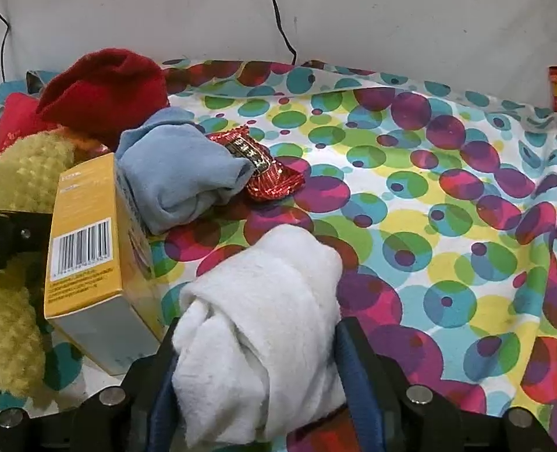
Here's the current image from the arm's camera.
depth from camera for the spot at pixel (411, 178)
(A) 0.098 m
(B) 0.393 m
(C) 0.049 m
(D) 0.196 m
D
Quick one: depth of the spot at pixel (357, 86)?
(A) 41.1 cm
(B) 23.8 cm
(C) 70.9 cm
B
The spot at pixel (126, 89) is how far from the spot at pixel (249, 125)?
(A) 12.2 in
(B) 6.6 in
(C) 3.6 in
C
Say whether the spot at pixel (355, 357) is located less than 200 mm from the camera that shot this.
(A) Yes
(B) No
A
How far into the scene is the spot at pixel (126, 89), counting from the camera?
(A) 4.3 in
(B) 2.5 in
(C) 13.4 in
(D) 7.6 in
D
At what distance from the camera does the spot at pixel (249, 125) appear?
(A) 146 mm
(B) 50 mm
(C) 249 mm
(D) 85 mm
C
